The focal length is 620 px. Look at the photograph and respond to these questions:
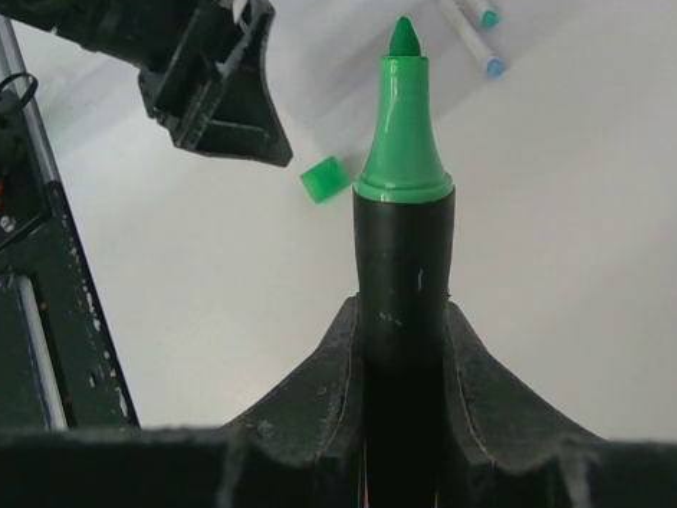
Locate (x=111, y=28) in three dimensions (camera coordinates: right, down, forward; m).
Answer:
(-0.120, -0.120, 0.342)

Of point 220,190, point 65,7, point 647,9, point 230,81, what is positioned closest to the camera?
point 65,7

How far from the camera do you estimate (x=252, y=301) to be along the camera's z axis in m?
0.457

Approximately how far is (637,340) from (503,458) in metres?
0.311

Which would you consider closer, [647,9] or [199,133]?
[199,133]

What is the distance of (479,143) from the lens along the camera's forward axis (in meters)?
0.429

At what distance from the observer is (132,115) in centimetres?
60.1

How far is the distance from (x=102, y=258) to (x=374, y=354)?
18.85 inches

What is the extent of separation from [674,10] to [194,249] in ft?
1.299

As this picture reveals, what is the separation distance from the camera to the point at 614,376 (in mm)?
332

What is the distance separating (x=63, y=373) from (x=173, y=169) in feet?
0.602

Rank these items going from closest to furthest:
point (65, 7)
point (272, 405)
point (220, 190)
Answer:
point (272, 405), point (65, 7), point (220, 190)

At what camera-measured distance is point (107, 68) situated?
0.649 meters

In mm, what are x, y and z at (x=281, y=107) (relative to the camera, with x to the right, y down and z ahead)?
(-47, -123, 526)

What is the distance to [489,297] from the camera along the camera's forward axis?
38.2 cm

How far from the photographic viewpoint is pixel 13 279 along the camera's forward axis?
1.856 ft

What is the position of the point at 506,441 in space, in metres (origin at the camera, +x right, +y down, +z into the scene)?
(0.020, 0.022, 0.071)

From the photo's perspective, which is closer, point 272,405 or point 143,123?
point 272,405

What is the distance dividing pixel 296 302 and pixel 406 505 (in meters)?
0.331

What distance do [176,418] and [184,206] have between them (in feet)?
0.563

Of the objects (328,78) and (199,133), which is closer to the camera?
(199,133)

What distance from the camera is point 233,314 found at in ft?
1.507

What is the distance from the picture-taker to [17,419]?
1.632 ft
